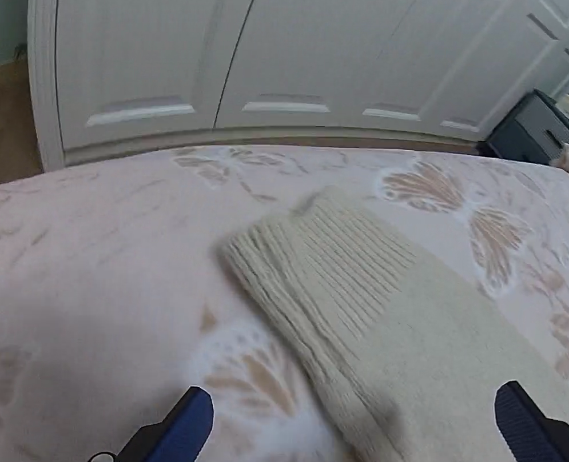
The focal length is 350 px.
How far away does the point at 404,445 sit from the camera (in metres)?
0.136

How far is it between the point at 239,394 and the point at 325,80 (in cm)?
92.6

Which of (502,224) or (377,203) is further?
(502,224)

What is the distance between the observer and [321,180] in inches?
9.10

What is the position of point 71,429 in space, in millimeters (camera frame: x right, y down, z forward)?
(-88, 70, 103)

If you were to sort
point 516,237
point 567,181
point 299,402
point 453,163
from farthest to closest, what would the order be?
point 567,181 → point 453,163 → point 516,237 → point 299,402

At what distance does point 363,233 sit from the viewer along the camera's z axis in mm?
210

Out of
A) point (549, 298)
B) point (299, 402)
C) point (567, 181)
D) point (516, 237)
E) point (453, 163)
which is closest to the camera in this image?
point (299, 402)

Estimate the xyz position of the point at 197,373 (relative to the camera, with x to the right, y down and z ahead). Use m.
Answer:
(-0.038, 0.057, 0.134)

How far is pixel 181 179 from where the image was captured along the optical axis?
7.73 inches

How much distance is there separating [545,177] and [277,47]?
2.103 ft

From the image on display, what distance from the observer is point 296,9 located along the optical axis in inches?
27.13

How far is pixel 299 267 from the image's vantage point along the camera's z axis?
18.0 cm

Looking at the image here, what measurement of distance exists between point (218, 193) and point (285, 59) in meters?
0.735

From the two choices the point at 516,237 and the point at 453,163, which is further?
the point at 453,163

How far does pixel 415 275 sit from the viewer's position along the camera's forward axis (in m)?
0.204

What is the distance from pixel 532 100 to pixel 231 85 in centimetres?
127.4

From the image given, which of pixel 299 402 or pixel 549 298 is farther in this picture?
pixel 549 298

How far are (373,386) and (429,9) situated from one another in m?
0.980

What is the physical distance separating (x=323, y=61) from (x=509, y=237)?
0.744 m

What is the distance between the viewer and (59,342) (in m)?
0.122

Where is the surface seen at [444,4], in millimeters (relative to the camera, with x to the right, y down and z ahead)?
(394, -654, 758)

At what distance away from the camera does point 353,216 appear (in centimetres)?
21.7
